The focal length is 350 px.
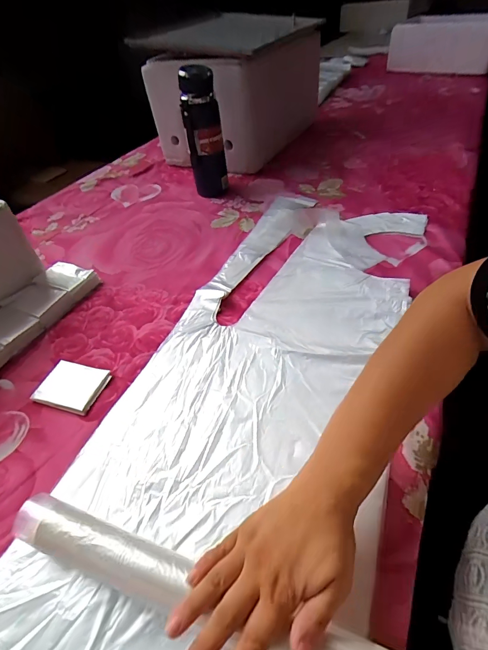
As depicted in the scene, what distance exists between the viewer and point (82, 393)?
43.9 cm

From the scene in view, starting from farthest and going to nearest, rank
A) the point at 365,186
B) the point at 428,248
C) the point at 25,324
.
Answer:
1. the point at 365,186
2. the point at 428,248
3. the point at 25,324

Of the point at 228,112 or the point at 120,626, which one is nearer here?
the point at 120,626

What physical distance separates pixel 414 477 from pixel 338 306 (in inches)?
9.61

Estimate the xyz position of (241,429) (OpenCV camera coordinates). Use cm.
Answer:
(-0.3, 11.8, 39.5)

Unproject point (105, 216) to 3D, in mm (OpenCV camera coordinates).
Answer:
(-304, -238, 768)

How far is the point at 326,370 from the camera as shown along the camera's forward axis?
1.442 feet

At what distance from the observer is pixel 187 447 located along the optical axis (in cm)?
38.5

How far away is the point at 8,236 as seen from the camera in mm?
544

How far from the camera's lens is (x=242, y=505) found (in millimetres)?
341

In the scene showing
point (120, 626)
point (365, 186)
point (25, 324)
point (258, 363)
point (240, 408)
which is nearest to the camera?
point (120, 626)

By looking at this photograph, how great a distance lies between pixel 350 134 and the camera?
37.14 inches

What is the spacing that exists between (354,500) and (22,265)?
1.925 ft

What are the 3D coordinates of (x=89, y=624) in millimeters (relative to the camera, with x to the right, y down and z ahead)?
(-124, 241, 282)

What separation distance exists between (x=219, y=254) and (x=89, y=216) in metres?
0.34

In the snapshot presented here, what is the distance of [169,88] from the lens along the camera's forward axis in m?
0.74

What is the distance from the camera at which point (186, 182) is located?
33.84 inches

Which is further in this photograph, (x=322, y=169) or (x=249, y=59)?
(x=322, y=169)

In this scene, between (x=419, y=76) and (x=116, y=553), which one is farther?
(x=419, y=76)

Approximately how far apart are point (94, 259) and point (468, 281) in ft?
1.99

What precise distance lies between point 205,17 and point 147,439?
42.76 inches

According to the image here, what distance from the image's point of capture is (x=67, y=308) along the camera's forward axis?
0.56 meters

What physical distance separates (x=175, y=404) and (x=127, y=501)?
0.12 meters
